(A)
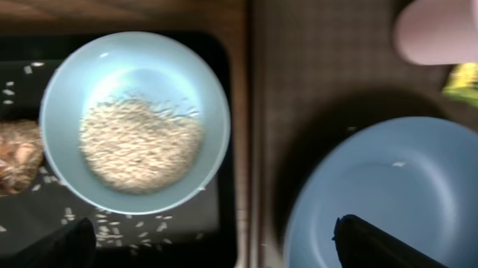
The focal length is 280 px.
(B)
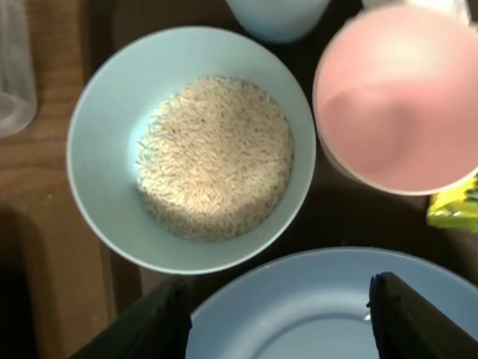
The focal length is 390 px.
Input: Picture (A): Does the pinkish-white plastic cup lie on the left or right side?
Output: Right.
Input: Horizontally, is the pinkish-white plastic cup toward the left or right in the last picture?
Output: Right.
